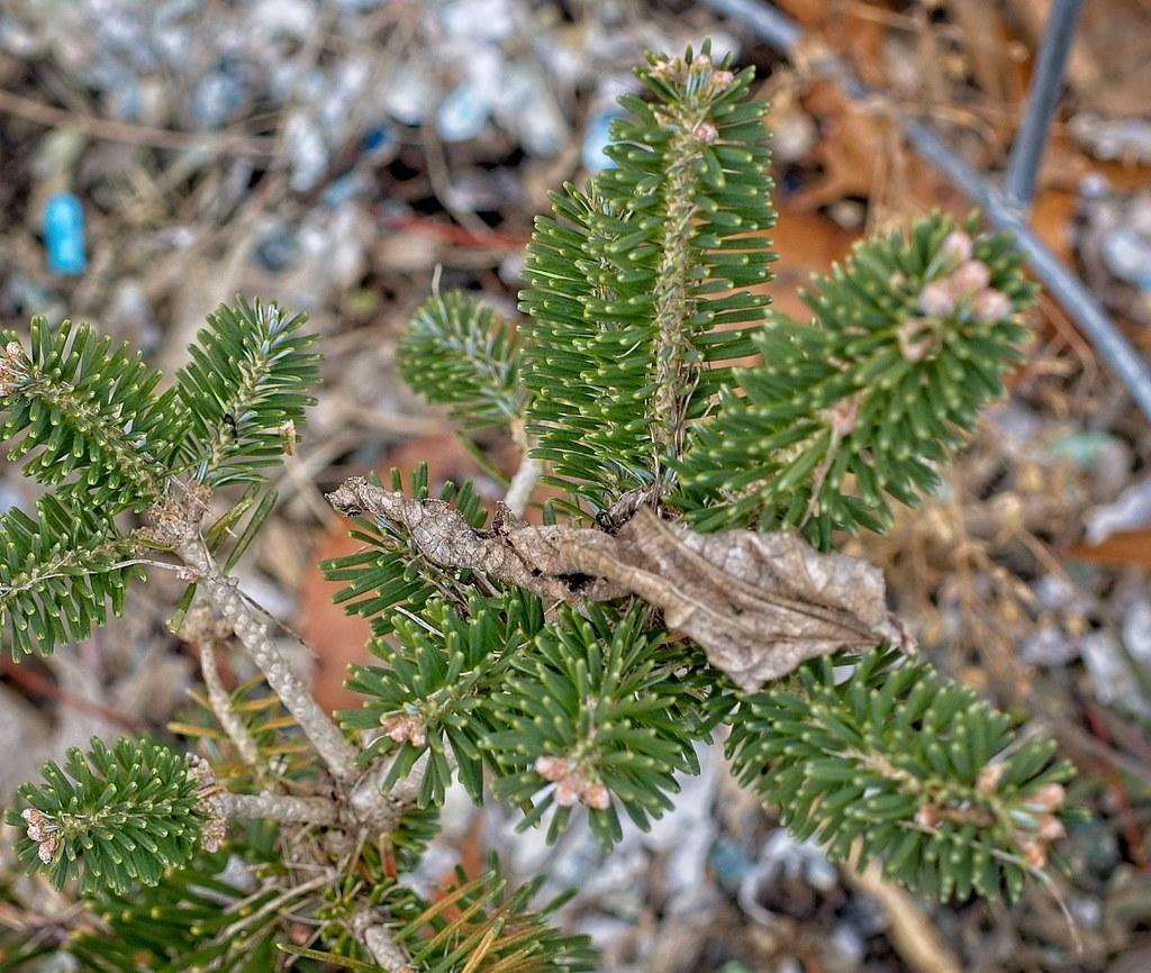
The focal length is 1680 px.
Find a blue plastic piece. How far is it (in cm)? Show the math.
Pixel: (64, 234)
Opposite edges: (60, 192), (68, 273)
Size in the image = sqrt((68 - 60)^2 + (273 - 192)^2) = 81 px
Actual size ≈ 2.0 cm
Depth = focal length * actual size / size in the image = 1680 * 2.0 / 81 = 41.5 cm
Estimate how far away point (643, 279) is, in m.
0.213
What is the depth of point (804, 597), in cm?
20.5
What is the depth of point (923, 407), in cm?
19.4
